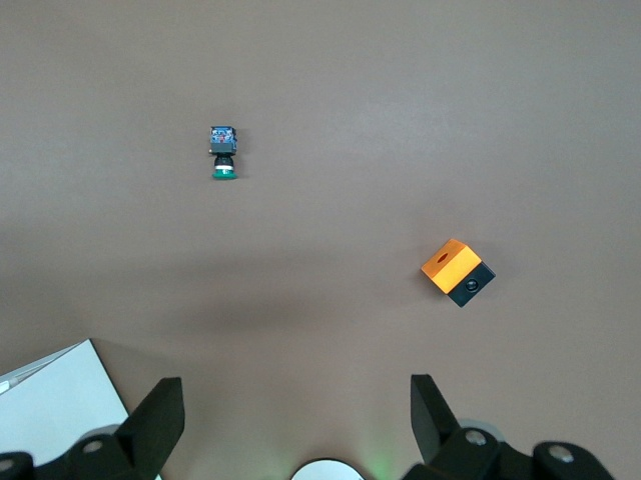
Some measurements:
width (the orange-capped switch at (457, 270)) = 88 mm.
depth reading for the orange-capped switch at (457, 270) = 567 mm.
